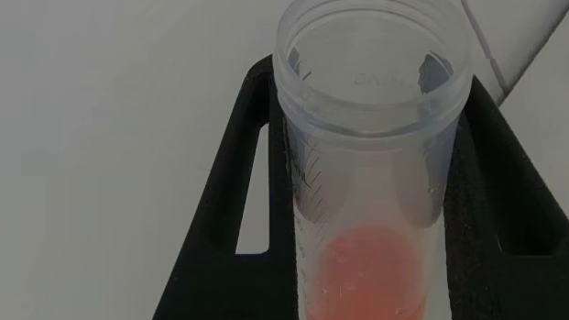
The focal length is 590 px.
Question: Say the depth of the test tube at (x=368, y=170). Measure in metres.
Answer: 0.10 m

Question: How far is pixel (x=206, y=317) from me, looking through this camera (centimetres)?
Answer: 7 cm

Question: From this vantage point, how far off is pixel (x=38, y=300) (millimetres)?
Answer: 278 mm

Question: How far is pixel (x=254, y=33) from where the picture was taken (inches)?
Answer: 12 in

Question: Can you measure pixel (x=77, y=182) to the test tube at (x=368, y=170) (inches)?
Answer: 8 in

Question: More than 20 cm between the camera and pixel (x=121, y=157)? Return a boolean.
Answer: true

